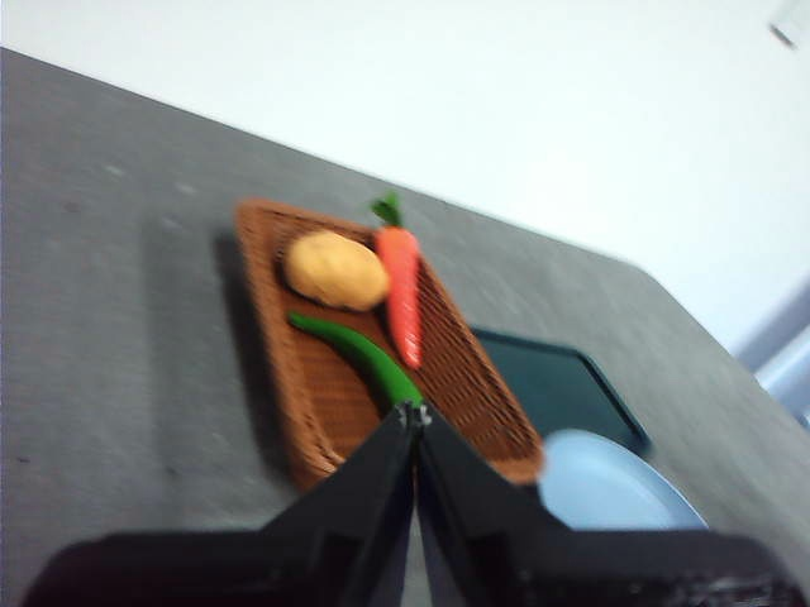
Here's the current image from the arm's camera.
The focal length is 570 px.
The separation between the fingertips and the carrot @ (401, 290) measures 15 in.
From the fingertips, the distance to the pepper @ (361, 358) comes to 13 in.
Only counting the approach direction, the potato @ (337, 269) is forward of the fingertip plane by 13 in.
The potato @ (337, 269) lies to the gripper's left.
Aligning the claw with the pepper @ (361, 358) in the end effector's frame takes 2 in left and 5 in down.
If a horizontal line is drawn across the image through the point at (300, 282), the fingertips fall below it.
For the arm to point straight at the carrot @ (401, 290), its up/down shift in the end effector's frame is 4 in down.
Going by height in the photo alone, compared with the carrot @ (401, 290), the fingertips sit lower.
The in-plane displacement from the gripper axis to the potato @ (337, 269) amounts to 3 in left and 3 in down.
